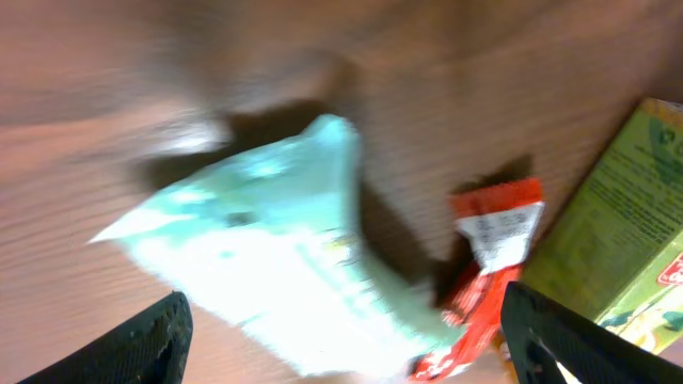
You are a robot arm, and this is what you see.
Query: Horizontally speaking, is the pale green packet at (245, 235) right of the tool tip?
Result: no
